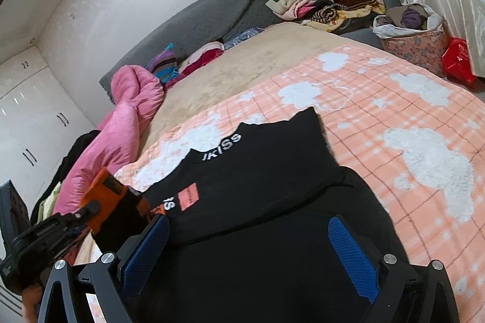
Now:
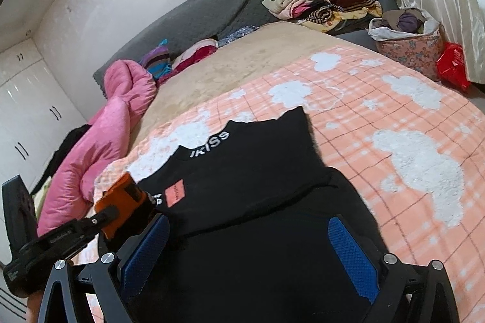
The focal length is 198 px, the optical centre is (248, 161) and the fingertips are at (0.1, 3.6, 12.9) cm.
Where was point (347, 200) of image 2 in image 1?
[361, 199]
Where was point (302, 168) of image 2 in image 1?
[315, 169]
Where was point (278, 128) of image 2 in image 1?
[289, 129]
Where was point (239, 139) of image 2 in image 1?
[250, 141]
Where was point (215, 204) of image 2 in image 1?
[229, 206]
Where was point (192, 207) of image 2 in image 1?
[205, 210]
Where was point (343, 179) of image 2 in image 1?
[357, 178]
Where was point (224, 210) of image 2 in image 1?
[239, 212]
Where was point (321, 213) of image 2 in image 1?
[330, 213]
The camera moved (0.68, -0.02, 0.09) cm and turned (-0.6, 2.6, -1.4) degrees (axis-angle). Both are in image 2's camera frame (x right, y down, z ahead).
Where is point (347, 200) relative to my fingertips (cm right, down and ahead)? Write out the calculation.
Same point in image 1: (361, 199)
Lens distortion: too large to triangulate
Depth by eye ~ 19.0 cm
Right of the camera ~ 10.5 cm
Down from the camera ~ 4.1 cm
From the fingertips = (right, down, depth) - fingertips = (10.5, 4.1, 19.0) - (0.1, 3.6, 12.9) = (10.4, 0.5, 6.1) cm
Between the fingers? no
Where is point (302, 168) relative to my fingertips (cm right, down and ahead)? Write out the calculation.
Same point in image 1: (315, 169)
Lens distortion: small
With the camera's turn undone = (315, 169) rotated by (0.6, -2.6, 1.4) degrees = (305, 168)
Shift in x = 305 - 302 = 3 px, too small to triangulate
Depth by eye ~ 24.4 cm
Right of the camera = (x - centre x) * depth / focal length = (302 - 248) * 24.4 / 198 = 6.7 cm
Down from the camera = (y - centre y) * depth / focal length = (168 - 161) * 24.4 / 198 = 0.9 cm
From the fingertips = (right, down, depth) - fingertips = (6.7, 0.9, 24.4) - (0.1, 3.6, 12.9) = (6.6, -2.7, 11.5) cm
Between the fingers? no
